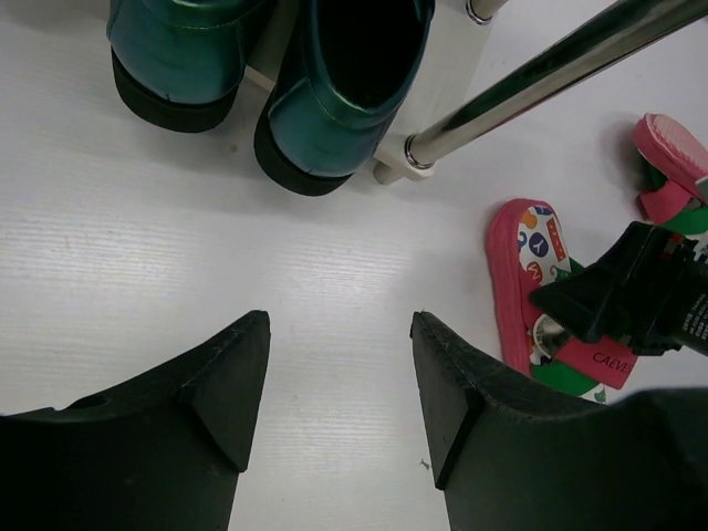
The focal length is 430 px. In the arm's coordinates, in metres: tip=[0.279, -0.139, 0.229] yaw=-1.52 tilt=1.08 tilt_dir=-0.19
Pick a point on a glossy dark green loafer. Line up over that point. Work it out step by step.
Glossy dark green loafer: at (355, 52)
Where the gripper would land: (240, 326)
Offset right in the image ≈ 0.035 m
Offset up in the image ≈ 0.152 m
Image right, in the arm's axes = (cos(yaw), sin(yaw)) = (cos(-1.52), sin(-1.52)) = (0.051, -0.999)
Image up, in the arm's axes = (-sin(yaw), cos(yaw)) = (0.999, 0.051)
Move = offset right * image right + offset up * image up = 0.035 * (0.051, -0.999) + 0.152 * (0.999, 0.051) = (0.154, -0.027) m
Goal = tip + move = (0.279, -0.139) + (0.154, -0.027) = (0.433, -0.166) m
Distance to move = sqrt(0.154^2 + (-0.027)^2) = 0.156 m
Lined up before the move (within 0.02 m)? 0.156 >= 0.02, so no
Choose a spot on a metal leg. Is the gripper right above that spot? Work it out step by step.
Metal leg: at (631, 24)
Where the gripper would land: (240, 326)
Offset right in the image ≈ 0.121 m
Offset up in the image ≈ 0.125 m
Image right, in the arm's axes = (cos(yaw), sin(yaw)) = (cos(-1.52), sin(-1.52)) = (0.051, -0.999)
Image up, in the arm's axes = (-sin(yaw), cos(yaw)) = (0.999, 0.051)
Move = offset right * image right + offset up * image up = 0.121 * (0.051, -0.999) + 0.125 * (0.999, 0.051) = (0.131, -0.115) m
Goal = tip + move = (0.279, -0.139) + (0.131, -0.115) = (0.410, -0.254) m
Distance to move = sqrt(0.131^2 + (-0.115)^2) = 0.174 m
Lined up (within 0.02 m)? 0.174 >= 0.02, so no
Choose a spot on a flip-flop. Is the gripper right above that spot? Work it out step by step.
Flip-flop: at (527, 254)
Where the gripper would land: (240, 326)
Offset right in the image ≈ 0.270 m
Offset up in the image ≈ 0.070 m
Image right, in the arm's axes = (cos(yaw), sin(yaw)) = (cos(-1.52), sin(-1.52)) = (0.051, -0.999)
Image up, in the arm's axes = (-sin(yaw), cos(yaw)) = (0.999, 0.051)
Move = offset right * image right + offset up * image up = 0.270 * (0.051, -0.999) + 0.070 * (0.999, 0.051) = (0.084, -0.266) m
Goal = tip + move = (0.279, -0.139) + (0.084, -0.266) = (0.363, -0.405) m
Distance to move = sqrt(0.084^2 + (-0.266)^2) = 0.279 m
Lined up (within 0.02 m)? 0.279 >= 0.02, so no
